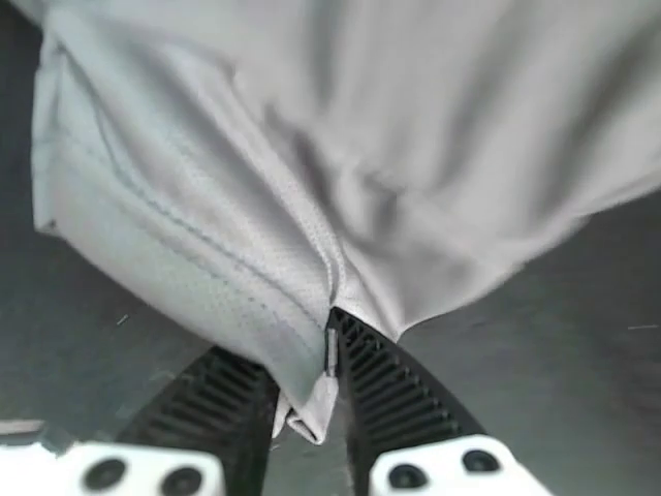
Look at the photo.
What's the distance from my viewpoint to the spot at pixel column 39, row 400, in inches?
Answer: 7.4 in
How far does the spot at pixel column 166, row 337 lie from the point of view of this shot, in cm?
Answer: 17.5 cm
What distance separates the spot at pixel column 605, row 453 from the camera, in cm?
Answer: 19.8 cm
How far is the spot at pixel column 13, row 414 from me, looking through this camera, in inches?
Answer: 7.5 in
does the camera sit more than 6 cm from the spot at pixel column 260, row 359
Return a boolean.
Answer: true
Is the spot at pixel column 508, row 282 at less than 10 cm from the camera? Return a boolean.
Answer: false
